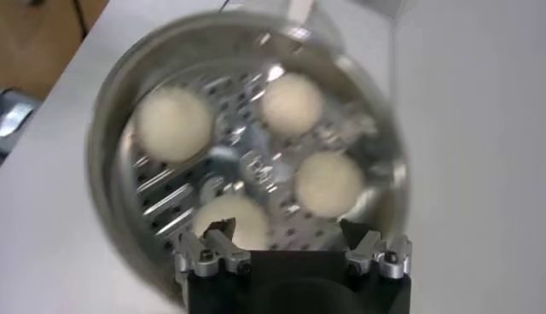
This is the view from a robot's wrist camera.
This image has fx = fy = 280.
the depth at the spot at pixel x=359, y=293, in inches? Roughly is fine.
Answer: 5 inches
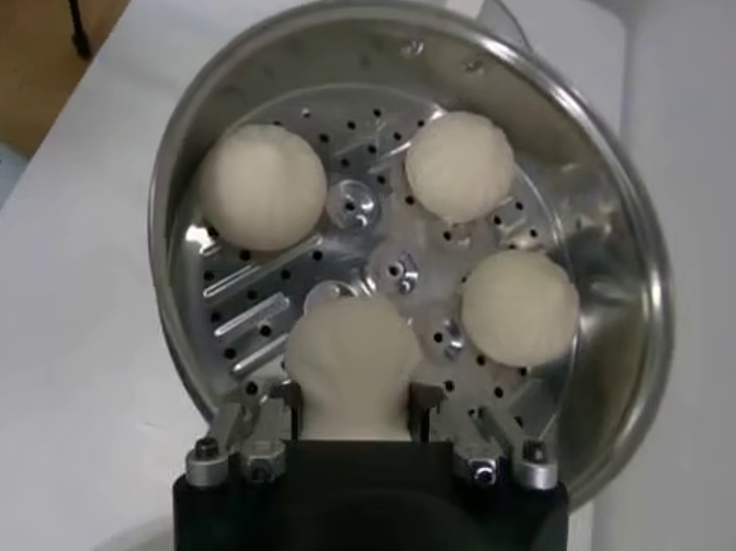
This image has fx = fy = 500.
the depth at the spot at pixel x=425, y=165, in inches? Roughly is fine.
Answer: 13 inches
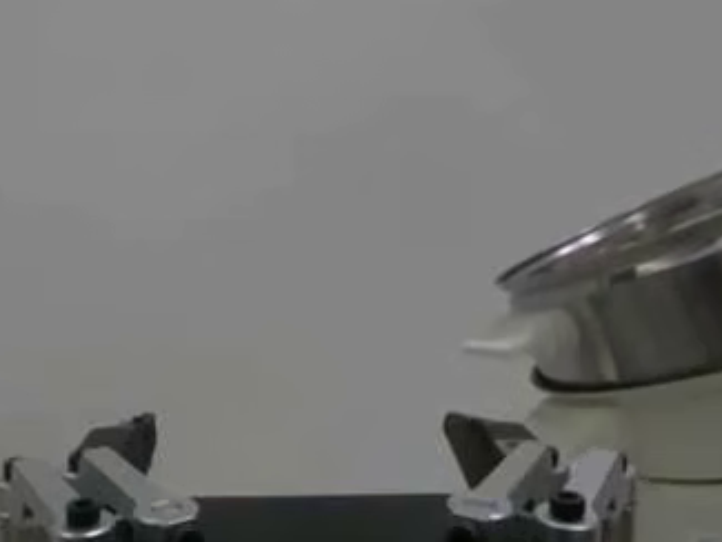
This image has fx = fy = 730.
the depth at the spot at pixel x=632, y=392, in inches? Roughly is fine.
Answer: 16 inches
